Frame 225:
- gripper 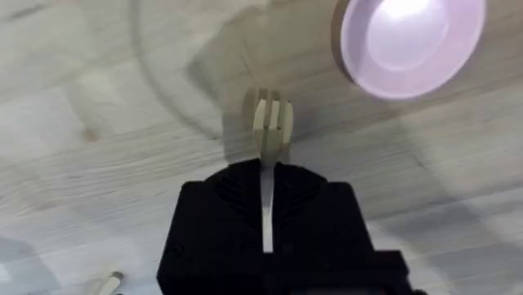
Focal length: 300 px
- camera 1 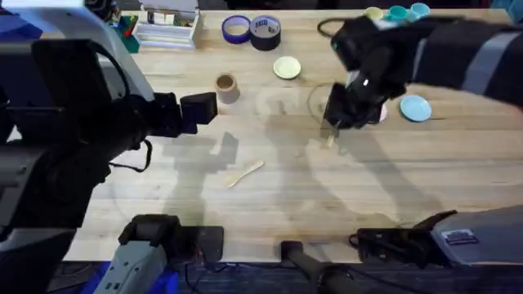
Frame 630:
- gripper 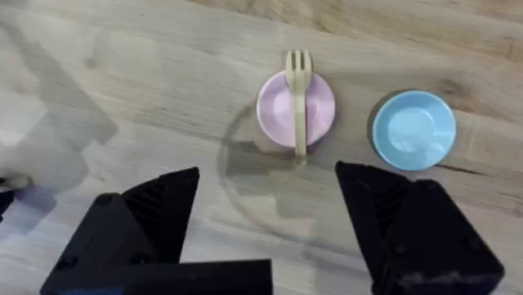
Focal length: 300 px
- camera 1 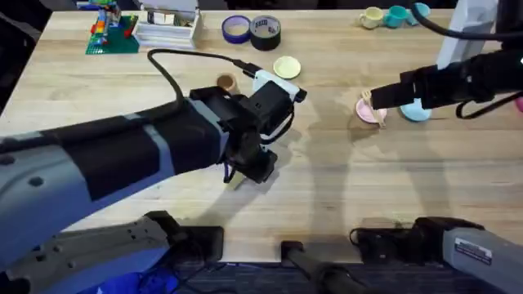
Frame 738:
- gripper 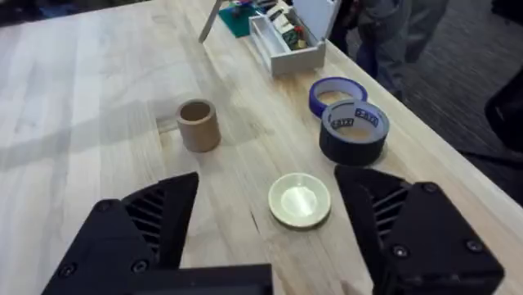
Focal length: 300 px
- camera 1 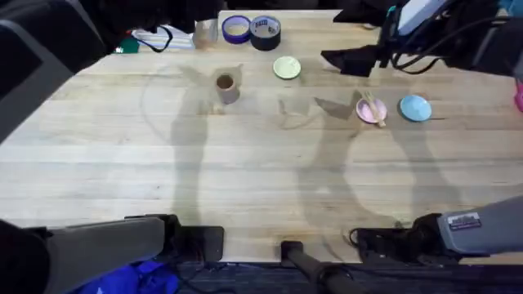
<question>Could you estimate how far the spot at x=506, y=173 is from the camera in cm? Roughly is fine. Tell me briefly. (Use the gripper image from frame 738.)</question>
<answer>From the lens, the spot at x=506, y=173 is about 139cm away.</answer>
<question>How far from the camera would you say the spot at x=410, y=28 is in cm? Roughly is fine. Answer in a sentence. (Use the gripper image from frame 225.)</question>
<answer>The distance from the camera to the spot at x=410, y=28 is 18cm.</answer>
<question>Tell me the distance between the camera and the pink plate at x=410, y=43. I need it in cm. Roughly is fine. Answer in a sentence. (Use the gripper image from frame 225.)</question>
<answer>From where the picture was taken, the pink plate at x=410, y=43 is about 18cm away.</answer>
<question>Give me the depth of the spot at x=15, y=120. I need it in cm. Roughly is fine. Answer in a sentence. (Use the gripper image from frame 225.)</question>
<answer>The picture puts the spot at x=15, y=120 at a depth of 22cm.</answer>
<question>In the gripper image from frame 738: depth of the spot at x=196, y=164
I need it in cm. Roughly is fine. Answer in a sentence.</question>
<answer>Seen from the camera, the spot at x=196, y=164 lies at a depth of 44cm.</answer>
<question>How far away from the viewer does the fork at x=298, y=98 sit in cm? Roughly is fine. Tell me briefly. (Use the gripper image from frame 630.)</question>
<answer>The camera is separated from the fork at x=298, y=98 by 30cm.</answer>
